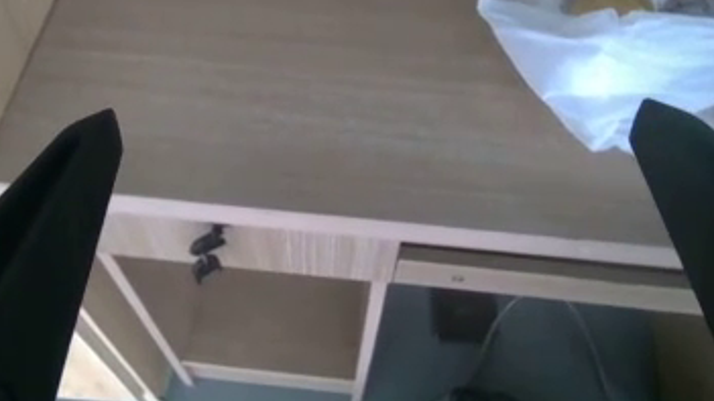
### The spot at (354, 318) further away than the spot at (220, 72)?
Yes.

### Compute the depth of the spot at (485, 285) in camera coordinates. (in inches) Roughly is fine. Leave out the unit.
24

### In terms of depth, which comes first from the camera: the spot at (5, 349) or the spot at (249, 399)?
spot at (5, 349)

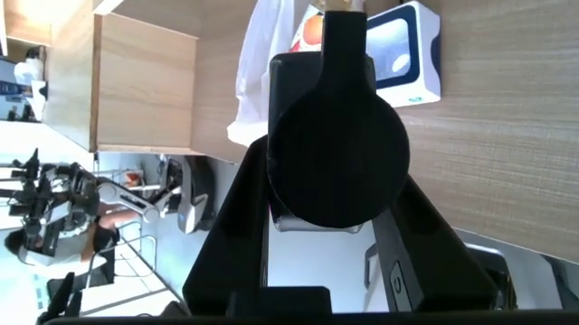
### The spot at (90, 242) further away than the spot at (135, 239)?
No.

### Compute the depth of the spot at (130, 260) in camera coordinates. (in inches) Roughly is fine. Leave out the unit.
130

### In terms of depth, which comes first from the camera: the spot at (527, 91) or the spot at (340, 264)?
spot at (527, 91)

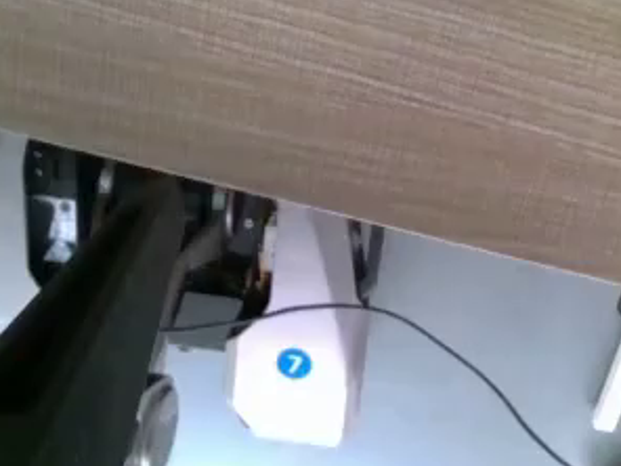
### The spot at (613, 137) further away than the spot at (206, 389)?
No.

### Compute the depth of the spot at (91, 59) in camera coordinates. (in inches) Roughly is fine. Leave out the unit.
13

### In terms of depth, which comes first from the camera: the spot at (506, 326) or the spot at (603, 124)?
spot at (603, 124)

